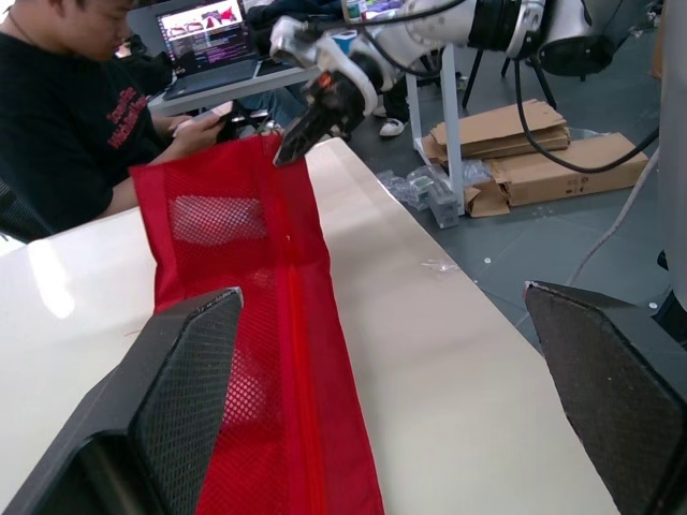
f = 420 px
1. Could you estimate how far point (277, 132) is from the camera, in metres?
About 0.399 m.
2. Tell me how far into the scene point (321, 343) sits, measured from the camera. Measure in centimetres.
About 33.4 cm.
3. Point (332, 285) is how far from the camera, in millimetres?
About 399 mm.
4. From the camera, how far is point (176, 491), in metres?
About 0.065 m.
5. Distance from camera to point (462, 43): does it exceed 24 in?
Nope.
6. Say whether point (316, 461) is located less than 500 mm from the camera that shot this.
Yep.
